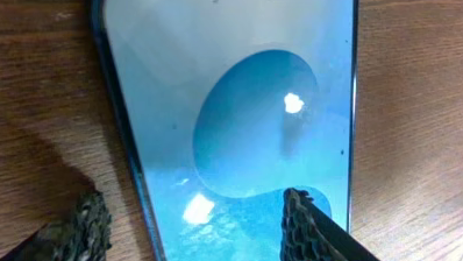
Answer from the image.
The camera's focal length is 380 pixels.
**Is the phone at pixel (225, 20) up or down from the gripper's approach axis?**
It's up in the gripper's frame.

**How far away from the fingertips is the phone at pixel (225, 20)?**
The phone at pixel (225, 20) is 4.8 cm away.

